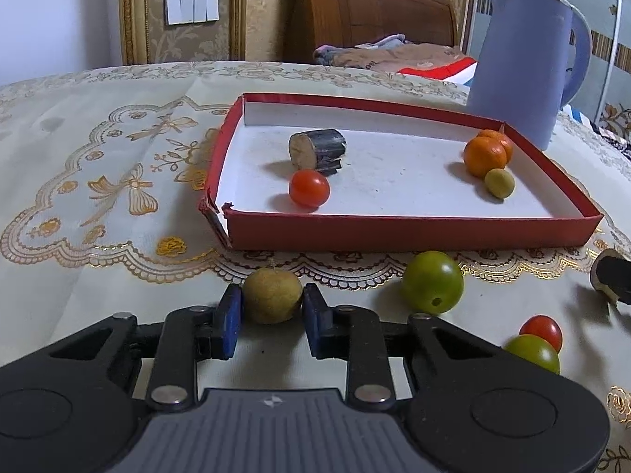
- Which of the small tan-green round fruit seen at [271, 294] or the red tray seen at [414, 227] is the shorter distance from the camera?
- The small tan-green round fruit.
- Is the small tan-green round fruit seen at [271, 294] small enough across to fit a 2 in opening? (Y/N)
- Y.
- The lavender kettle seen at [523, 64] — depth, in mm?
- 348 mm.
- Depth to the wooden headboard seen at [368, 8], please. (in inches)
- 52.4 in.
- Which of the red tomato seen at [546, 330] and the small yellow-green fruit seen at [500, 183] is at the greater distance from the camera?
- The small yellow-green fruit.
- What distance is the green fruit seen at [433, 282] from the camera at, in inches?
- 6.2 in.
